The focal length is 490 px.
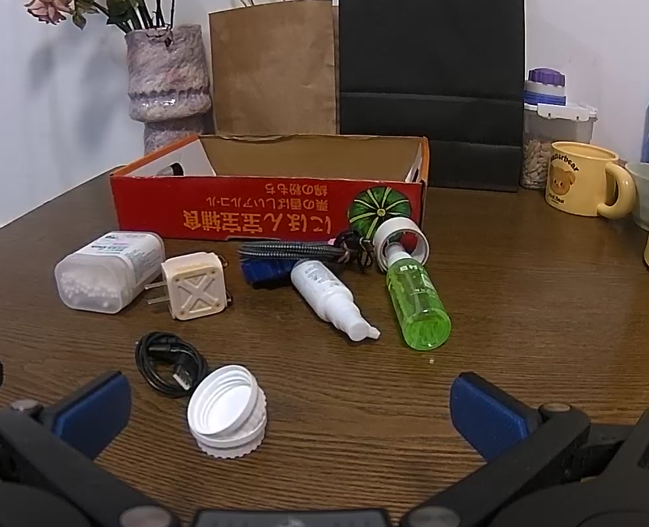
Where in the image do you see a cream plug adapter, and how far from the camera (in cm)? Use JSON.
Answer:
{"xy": [193, 285], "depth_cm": 34.8}

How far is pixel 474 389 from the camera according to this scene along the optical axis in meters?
0.121

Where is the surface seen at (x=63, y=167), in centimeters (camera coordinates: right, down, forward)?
(-54.6, -20.2, 91.3)

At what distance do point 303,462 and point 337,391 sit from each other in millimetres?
59

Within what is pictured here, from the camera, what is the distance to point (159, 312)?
1.206ft

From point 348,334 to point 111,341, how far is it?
0.557 feet

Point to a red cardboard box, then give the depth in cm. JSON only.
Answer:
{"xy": [265, 206], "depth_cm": 46.4}

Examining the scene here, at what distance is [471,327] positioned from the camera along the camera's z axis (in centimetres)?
34.5

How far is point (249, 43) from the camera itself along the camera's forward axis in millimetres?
691

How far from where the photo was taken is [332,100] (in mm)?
690

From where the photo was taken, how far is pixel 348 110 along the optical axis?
0.651m

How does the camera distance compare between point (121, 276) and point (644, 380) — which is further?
point (121, 276)

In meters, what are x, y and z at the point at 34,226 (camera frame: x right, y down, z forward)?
(-0.379, -0.049, 0.562)

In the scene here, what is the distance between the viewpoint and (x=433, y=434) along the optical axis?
0.814 feet

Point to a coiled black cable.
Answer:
(170, 364)

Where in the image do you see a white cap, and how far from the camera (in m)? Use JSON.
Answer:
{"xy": [229, 411], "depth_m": 0.231}

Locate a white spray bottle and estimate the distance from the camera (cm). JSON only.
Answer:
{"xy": [333, 300], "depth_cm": 33.7}

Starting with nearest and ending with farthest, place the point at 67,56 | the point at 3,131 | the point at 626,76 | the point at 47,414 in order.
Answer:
the point at 47,414 → the point at 626,76 → the point at 67,56 → the point at 3,131

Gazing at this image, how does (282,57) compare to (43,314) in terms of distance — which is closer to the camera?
(43,314)

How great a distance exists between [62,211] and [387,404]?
1.811ft

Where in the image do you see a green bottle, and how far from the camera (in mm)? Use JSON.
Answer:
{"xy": [417, 305], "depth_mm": 316}

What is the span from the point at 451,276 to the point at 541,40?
0.482 m

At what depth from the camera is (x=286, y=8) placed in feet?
2.156
